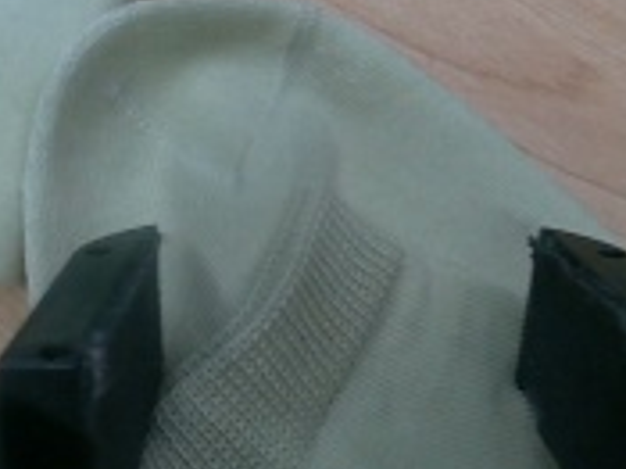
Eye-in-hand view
the spot at column 298, row 359 distance from lens: 91 millimetres.
nearer to lens (the spot at column 495, row 409 / the spot at column 109, row 338): The spot at column 109, row 338.
camera-to-spot at column 341, row 345 distance: 92 millimetres.
